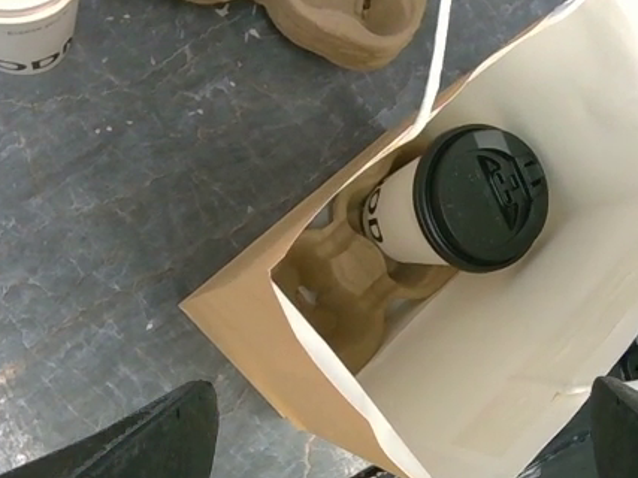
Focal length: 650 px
(1) Tell me whether the tray @ (341, 274) is left or right of the end effector.
Solution: left
(2) Which is closer to the gripper's fingertips, the bag @ (602, 296) or the coffee @ (469, 199)?
Solution: bag
(3) Forward distance along the approach axis, fingertips to the tray @ (341, 274) in centimeters? Digits only.
Solution: 23.2
